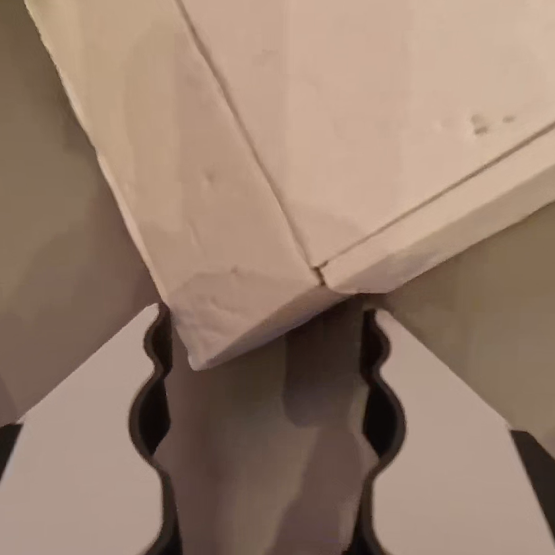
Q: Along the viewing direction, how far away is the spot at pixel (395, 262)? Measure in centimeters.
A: 11.8 cm
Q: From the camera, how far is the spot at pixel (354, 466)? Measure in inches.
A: 6.3 in
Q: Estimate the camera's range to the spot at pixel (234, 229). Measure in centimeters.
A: 13.2 cm
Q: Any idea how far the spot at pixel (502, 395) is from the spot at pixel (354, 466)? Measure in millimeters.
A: 49 mm
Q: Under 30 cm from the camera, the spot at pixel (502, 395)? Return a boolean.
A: True
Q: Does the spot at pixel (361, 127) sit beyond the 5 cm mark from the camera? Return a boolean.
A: True
